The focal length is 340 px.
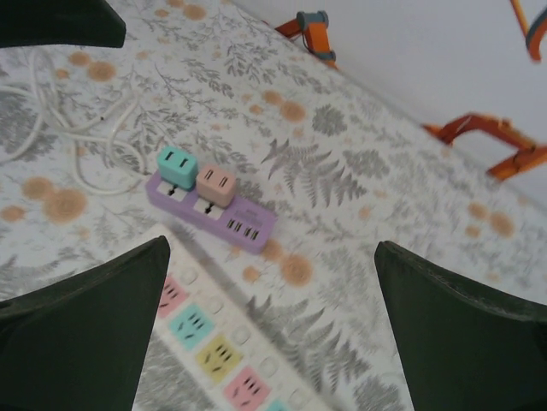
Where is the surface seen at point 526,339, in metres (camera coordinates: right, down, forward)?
(0.045, 0.024, 0.060)

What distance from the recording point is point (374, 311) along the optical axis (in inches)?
16.26

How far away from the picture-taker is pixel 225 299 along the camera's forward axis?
36.0cm

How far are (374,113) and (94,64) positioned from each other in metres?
0.446

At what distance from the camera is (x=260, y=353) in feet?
1.123

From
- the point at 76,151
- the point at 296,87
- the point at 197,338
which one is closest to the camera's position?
the point at 197,338

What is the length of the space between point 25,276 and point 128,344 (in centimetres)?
33.9

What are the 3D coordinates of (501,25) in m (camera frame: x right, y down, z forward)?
(0.289, -0.228, 0.425)

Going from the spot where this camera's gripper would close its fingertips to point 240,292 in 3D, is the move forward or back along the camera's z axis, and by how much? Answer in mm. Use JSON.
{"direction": "forward", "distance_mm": 246}

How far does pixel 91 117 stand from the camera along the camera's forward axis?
46.3 centimetres

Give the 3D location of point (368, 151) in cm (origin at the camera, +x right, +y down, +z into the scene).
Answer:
(14.5, -8.1, 52.0)

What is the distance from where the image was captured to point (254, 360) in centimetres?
33.8

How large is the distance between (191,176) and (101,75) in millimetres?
257

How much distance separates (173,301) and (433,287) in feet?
1.006

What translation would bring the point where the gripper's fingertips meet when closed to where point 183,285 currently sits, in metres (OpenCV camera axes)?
(-0.096, 0.068, 0.209)

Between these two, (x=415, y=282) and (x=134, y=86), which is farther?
(x=134, y=86)

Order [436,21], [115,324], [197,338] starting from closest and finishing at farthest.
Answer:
[115,324] < [197,338] < [436,21]

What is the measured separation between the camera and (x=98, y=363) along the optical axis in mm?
92

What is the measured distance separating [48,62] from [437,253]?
624 millimetres

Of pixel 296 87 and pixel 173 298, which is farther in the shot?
pixel 296 87

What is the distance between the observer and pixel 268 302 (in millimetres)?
396

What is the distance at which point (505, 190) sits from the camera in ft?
1.757

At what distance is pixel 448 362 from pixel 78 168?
1.511ft

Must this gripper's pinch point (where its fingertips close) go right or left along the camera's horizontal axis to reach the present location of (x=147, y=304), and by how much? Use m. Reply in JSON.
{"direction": "left", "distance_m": 0.046}

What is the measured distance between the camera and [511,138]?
0.514 metres

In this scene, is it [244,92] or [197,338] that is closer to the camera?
[197,338]

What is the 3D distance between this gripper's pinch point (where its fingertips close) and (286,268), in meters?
0.276
